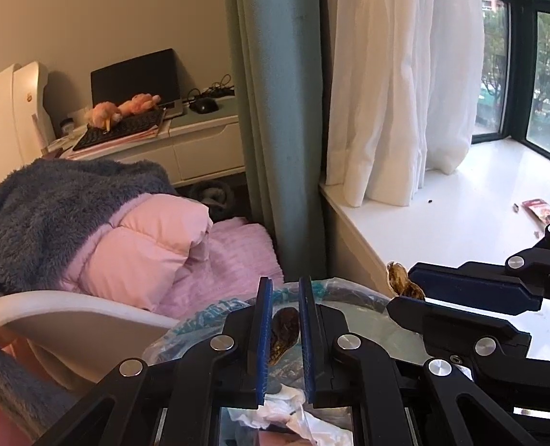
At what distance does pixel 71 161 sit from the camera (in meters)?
0.47

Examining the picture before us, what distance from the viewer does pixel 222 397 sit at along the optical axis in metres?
0.07

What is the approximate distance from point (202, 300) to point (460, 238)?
0.45 meters

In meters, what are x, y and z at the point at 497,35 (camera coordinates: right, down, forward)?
(0.694, -0.582, 0.584)

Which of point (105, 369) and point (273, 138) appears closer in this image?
point (105, 369)

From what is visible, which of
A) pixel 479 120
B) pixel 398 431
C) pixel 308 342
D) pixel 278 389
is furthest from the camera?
pixel 479 120

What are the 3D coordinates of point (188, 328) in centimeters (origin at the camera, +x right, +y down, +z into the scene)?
(-7.7, 9.5, 24.4)

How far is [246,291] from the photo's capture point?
487 mm

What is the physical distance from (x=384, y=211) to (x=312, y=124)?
0.709 ft

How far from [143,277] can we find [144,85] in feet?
2.70

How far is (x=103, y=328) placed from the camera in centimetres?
26.6

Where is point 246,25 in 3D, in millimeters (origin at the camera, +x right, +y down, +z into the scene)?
(-46, -301, 379)

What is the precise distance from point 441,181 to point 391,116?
0.24 meters

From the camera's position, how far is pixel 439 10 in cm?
37.8

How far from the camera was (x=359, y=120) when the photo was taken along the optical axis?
0.51 meters

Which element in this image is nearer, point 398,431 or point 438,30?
point 398,431

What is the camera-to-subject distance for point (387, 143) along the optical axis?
50.1cm

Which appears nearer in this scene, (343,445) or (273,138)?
(343,445)

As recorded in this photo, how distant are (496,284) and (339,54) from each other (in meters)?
0.49

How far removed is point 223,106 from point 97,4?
2.240ft

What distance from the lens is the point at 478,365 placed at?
2.58 inches

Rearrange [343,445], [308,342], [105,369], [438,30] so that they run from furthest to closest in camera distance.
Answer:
[438,30] > [105,369] > [343,445] > [308,342]

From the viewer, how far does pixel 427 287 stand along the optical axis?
0.379 ft
